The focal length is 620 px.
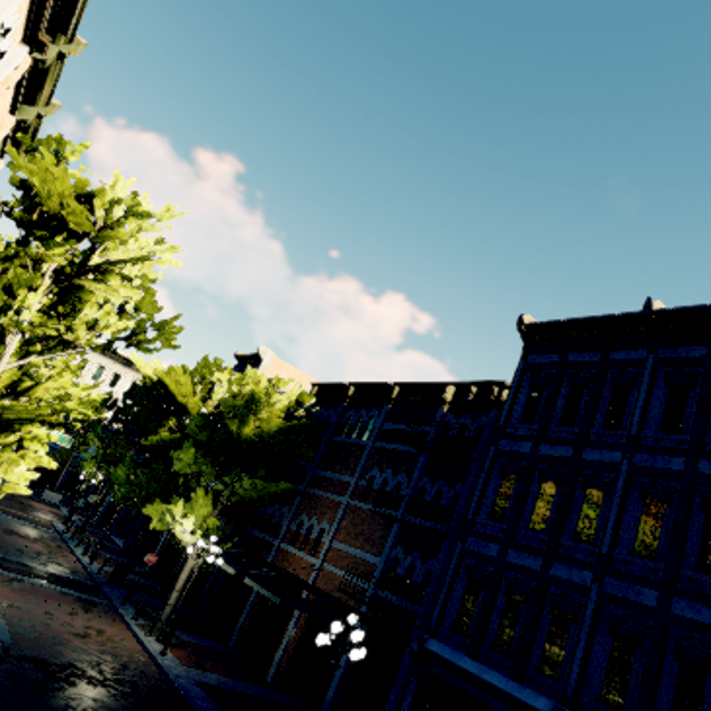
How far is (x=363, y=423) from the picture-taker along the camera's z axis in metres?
29.2

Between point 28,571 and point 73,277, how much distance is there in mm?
16042

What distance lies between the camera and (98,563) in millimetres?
36143

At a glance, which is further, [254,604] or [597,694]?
[254,604]

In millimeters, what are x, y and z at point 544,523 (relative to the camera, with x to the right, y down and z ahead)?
(5199, 4441, 16836)

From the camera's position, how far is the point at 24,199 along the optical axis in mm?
15275

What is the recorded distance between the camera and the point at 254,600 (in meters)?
29.2

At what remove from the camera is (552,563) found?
625 inches

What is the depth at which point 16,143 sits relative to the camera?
25.5m

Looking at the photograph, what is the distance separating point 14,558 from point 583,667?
24824 mm

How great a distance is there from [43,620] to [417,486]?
40.4 feet

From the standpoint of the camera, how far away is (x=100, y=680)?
18.9m

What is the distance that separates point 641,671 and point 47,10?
1720 centimetres

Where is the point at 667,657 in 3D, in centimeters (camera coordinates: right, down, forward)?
(643, 610, 1266)

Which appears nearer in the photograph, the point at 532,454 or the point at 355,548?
the point at 532,454

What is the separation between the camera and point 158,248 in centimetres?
1964

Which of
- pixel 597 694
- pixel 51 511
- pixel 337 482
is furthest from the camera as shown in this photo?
pixel 51 511

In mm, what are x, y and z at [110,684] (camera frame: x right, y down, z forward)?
(-6099, 8397, 18896)

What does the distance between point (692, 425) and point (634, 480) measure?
202cm

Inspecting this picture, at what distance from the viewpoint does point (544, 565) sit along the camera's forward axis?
1598cm

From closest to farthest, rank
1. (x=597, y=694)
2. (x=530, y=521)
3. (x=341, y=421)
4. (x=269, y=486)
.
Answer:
(x=597, y=694) < (x=530, y=521) < (x=269, y=486) < (x=341, y=421)

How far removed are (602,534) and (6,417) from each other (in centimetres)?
1350

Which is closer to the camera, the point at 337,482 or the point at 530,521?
the point at 530,521
